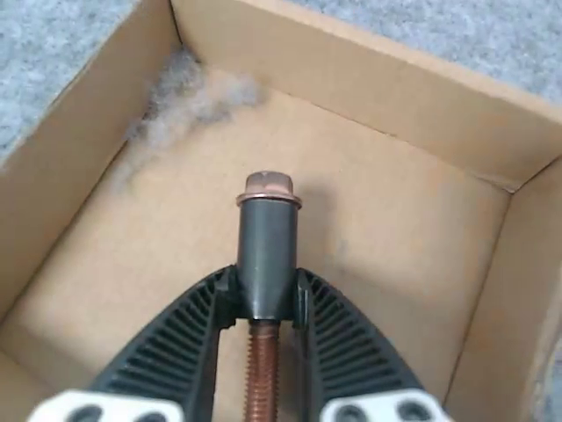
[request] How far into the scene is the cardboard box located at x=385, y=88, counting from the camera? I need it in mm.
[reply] 154
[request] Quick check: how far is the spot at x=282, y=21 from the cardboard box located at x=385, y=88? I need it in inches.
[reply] 1.8
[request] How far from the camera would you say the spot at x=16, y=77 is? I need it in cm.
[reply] 20.1
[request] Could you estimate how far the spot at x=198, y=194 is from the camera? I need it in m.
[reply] 0.171
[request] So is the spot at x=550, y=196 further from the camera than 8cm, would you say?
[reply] Yes.
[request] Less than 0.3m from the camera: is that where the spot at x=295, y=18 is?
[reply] Yes.
